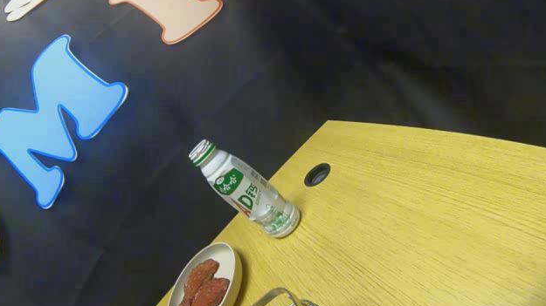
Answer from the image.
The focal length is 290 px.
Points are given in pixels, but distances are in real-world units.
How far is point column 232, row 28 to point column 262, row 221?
Roughly 20.0 in

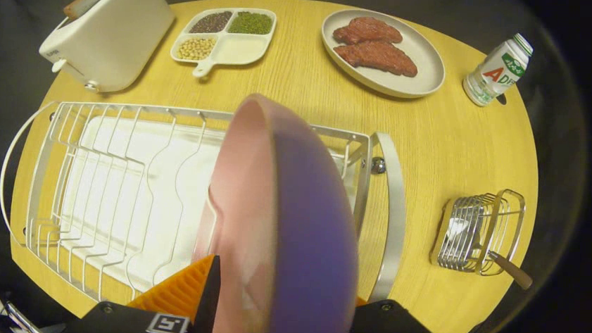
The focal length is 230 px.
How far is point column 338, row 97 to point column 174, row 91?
Roughly 9.1 in

